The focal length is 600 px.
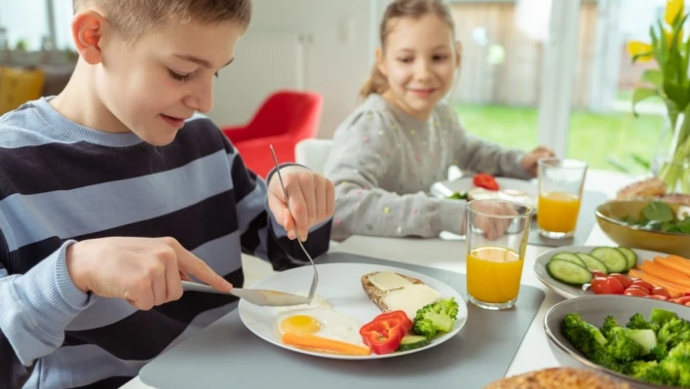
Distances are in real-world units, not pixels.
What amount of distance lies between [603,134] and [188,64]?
12.8ft

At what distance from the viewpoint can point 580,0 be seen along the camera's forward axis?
3.62 metres

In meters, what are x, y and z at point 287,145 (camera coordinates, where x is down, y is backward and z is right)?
(-0.28, -3.45, -0.33)

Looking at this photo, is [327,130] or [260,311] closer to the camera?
[260,311]

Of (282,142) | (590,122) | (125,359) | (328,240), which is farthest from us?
(590,122)

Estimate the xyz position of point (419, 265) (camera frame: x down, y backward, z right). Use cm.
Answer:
(13, -110, 14)

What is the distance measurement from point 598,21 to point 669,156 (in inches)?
93.1

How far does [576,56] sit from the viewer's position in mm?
3754

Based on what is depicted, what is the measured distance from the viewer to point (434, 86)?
1.75 metres

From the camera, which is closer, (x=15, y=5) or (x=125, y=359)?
(x=125, y=359)

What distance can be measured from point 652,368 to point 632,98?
4.10 ft

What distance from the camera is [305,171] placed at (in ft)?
3.51

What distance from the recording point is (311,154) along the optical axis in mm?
1718

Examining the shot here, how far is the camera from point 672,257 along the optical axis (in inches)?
40.5

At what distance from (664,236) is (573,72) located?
2920mm

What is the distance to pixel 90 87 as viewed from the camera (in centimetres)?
100

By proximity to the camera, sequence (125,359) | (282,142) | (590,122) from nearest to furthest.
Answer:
(125,359)
(282,142)
(590,122)

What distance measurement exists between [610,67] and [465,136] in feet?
7.22

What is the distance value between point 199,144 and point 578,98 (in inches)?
127

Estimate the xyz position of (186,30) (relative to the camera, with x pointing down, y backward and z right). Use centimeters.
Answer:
(-24, -88, -23)

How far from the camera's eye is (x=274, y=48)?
4523 mm

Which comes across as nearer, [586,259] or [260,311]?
[260,311]

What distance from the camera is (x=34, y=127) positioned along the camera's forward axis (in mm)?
984
